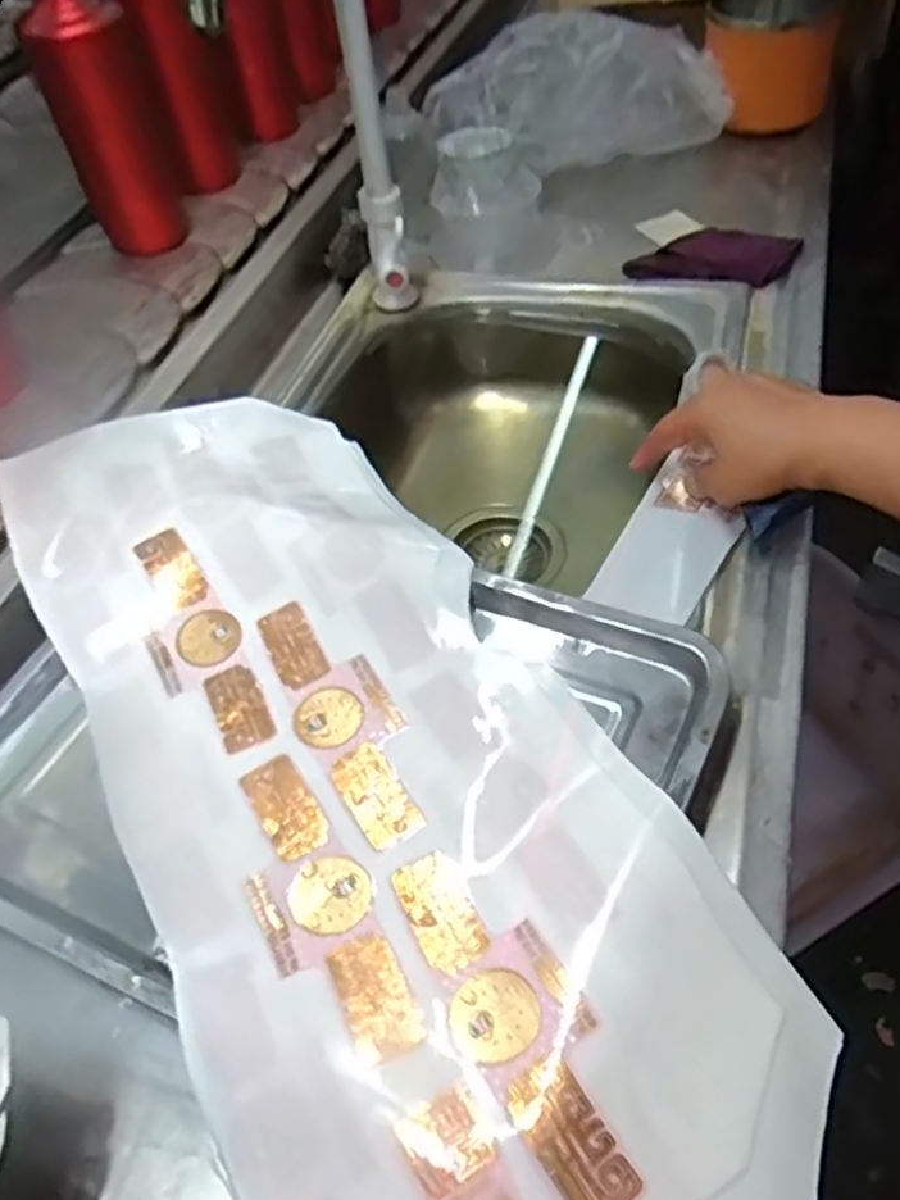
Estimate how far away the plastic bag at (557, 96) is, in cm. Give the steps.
Opposite edges: (425, 121), (712, 61)
True size ≈ 28.7 cm
Apparent size = sqrt((712 - 425)^2 + (121 - 61)^2) = 293 px
Focal length ≈ 830 px
Distance from the camera = focal length * true size / apparent size = 830 * 28.7 / 293 = 81.3 cm
